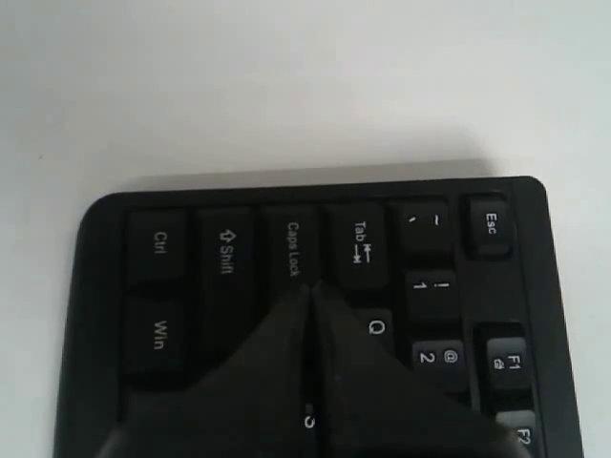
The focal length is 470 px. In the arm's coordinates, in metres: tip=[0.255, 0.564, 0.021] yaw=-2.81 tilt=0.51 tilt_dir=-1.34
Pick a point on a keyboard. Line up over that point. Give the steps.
Keyboard: at (229, 249)
Where the gripper would land: (303, 330)
Offset right in the picture ≈ -0.023 m
Offset up in the picture ≈ 0.024 m
Picture right, in the arm's axes = (cos(yaw), sin(yaw)) = (cos(-2.81), sin(-2.81)) = (-0.946, -0.326)
Picture up, in the arm's axes = (-sin(yaw), cos(yaw)) = (0.326, -0.946)
Move = offset right × picture right + offset up × picture up = -0.023 × (-0.946, -0.326) + 0.024 × (0.326, -0.946) = (0.030, -0.015) m
New position = tip + move = (0.255, 0.564) + (0.030, -0.015) = (0.285, 0.549) m
Distance to move = √(0.030² + (-0.015)²) = 0.034 m
Lined up before the move (within 0.02 m)? 0.034 ≥ 0.02, so no
